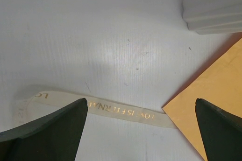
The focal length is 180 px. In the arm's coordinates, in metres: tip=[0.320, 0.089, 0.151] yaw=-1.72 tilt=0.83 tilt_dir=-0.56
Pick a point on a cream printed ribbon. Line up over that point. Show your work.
Cream printed ribbon: at (128, 111)
Spot straight below the gripper: (105, 82)
Gap right in the picture ≈ 0.035 m
Gap up in the picture ≈ -0.050 m
Picture right, in the arm's axes = (cos(yaw), sin(yaw)) = (cos(-1.72), sin(-1.72)) = (-0.149, -0.989)
Picture up, in the arm's axes = (-sin(yaw), cos(yaw)) = (0.989, -0.149)
Move = gap right × picture right + gap up × picture up = 0.035 × (-0.149, -0.989) + (-0.050) × (0.989, -0.149) = (-0.055, -0.027) m
New position = tip + move = (0.320, 0.089) + (-0.055, -0.027) = (0.265, 0.062) m
Length of the move = √((-0.055)² + (-0.027)²) = 0.061 m
Already lined up (within 0.02 m)? 0.061 ≥ 0.02, so no
